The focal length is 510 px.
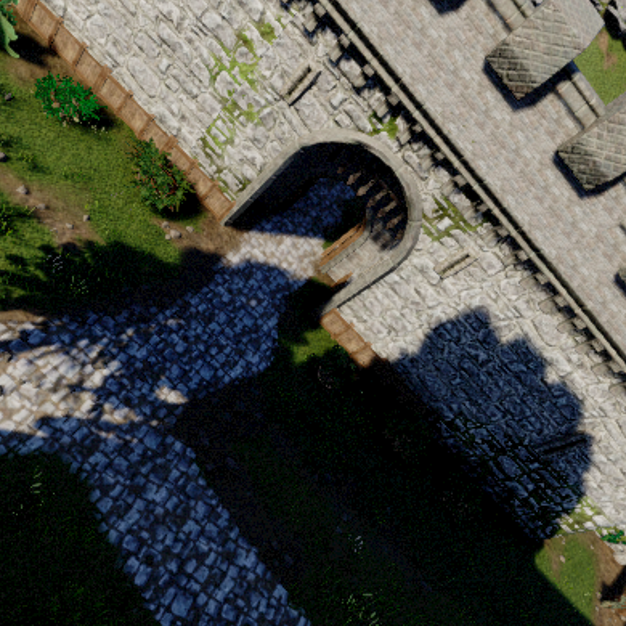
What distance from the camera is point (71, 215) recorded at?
1516 cm

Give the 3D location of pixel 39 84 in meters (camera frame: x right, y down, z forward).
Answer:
(-8.42, -7.08, 16.05)

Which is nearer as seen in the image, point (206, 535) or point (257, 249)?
point (206, 535)

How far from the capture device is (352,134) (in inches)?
606

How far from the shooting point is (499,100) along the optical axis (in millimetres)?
13055

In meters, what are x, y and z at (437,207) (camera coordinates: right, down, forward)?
(3.90, -3.28, 15.83)

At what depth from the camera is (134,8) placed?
15896 millimetres

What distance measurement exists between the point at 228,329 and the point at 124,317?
347cm

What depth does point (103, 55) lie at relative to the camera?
17191mm

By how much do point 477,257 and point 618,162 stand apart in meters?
4.80

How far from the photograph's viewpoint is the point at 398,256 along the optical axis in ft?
55.9

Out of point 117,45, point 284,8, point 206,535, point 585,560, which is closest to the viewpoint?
point 206,535

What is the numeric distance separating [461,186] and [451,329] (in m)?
5.35

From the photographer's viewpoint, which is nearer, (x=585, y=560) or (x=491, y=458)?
(x=491, y=458)

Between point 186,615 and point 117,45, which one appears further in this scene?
point 117,45

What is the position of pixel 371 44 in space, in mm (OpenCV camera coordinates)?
(1565, -7086, 13403)

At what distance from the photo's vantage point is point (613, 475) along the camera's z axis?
19.2 meters

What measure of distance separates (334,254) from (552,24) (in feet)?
38.3

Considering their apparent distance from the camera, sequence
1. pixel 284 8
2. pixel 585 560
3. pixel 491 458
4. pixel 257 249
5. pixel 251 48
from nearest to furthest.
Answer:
pixel 284 8, pixel 251 48, pixel 257 249, pixel 491 458, pixel 585 560

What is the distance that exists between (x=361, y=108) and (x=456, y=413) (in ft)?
39.9

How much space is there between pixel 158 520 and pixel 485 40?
1414cm

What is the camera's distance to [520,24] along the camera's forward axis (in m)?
11.6

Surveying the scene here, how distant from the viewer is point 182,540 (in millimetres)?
12555
